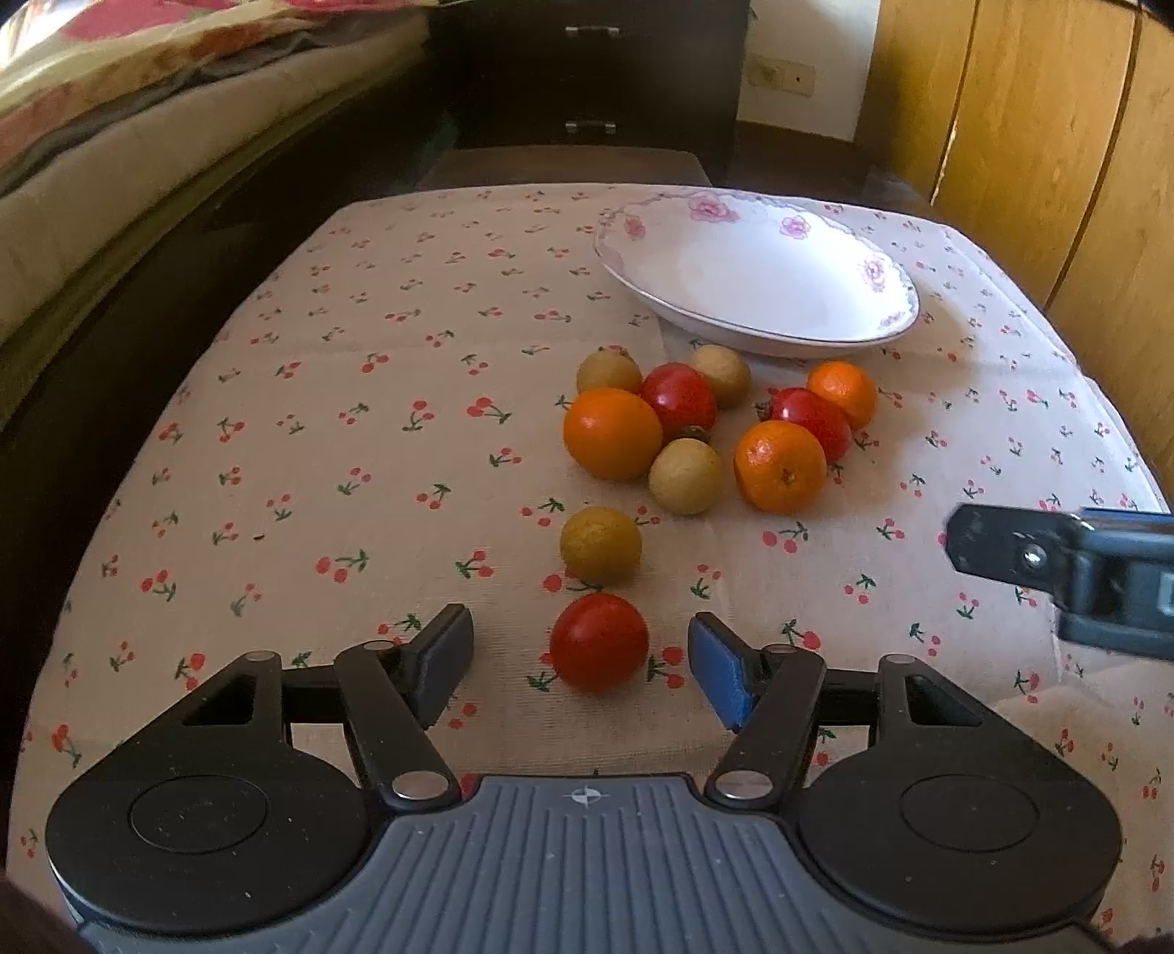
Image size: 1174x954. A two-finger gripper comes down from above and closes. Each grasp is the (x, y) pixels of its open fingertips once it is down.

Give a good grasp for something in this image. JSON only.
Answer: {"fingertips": [[513, 640], [682, 666]]}

